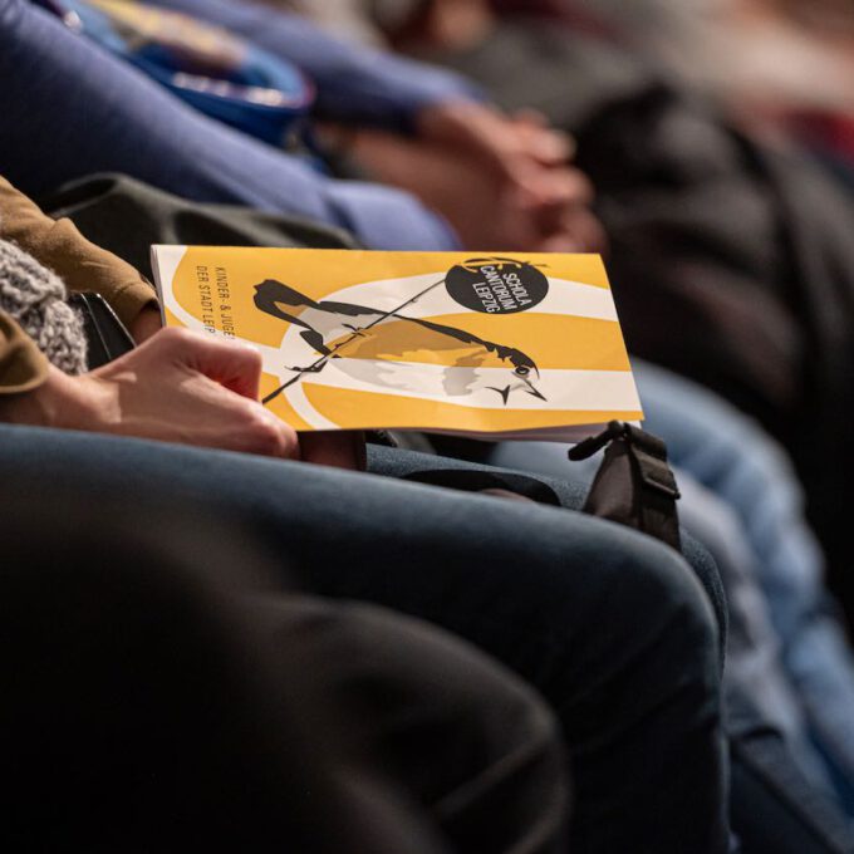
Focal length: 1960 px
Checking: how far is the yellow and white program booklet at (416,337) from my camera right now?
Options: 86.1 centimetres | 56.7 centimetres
86.1 centimetres
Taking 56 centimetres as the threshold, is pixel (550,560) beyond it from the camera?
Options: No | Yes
Yes
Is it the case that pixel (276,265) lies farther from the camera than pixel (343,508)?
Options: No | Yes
Yes
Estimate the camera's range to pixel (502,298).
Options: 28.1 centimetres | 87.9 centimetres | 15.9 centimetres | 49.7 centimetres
87.9 centimetres
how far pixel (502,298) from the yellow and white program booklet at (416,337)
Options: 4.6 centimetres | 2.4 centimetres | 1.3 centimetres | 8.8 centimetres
4.6 centimetres
